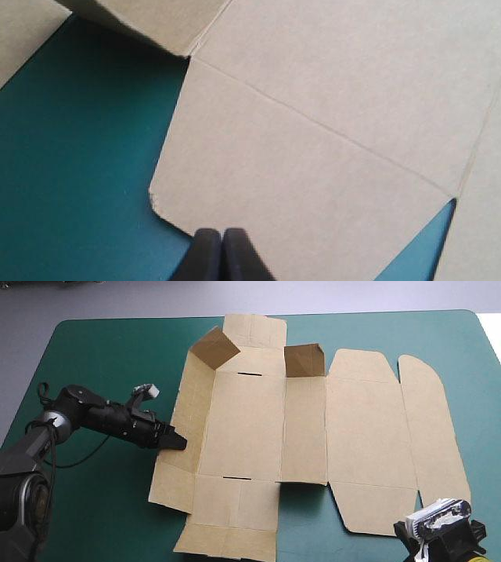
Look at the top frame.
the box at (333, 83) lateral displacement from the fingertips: Right: 7.4 centimetres.
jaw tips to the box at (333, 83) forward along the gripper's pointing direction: 18.1 centimetres.
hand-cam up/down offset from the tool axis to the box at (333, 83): Up: 0.7 centimetres.
